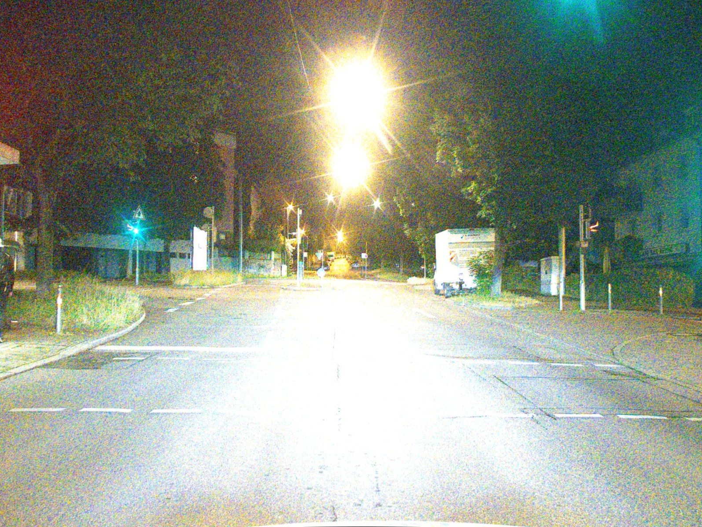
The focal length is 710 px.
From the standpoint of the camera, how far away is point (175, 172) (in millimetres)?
49420

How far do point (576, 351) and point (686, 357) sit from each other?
1980 mm

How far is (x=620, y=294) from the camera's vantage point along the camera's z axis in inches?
1098

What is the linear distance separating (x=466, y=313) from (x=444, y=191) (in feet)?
66.6

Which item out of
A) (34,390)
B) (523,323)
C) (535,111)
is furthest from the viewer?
(535,111)

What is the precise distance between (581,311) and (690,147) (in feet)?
66.0

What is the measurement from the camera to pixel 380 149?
4533 cm

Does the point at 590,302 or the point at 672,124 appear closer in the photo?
the point at 590,302

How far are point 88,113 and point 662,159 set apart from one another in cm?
3418

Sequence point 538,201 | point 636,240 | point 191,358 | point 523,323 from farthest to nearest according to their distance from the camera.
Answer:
point 636,240
point 538,201
point 523,323
point 191,358

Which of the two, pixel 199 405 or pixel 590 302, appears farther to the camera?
pixel 590 302

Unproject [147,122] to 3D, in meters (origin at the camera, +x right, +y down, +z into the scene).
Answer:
(-6.06, -4.00, 21.16)

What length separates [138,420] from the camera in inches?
274

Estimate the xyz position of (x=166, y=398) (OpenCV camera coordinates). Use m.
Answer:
(-2.10, 1.46, 8.09)

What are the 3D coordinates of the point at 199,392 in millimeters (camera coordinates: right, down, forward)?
(-1793, 1455, 8413)

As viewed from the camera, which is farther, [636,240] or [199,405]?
[636,240]

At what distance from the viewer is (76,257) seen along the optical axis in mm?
60253

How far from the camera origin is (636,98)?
89.8 feet

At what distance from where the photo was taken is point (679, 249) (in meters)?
38.5

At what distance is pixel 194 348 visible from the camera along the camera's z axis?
41.2 ft

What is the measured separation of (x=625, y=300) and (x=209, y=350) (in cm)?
2014

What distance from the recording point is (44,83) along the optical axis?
15093 mm

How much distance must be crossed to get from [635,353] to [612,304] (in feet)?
47.3
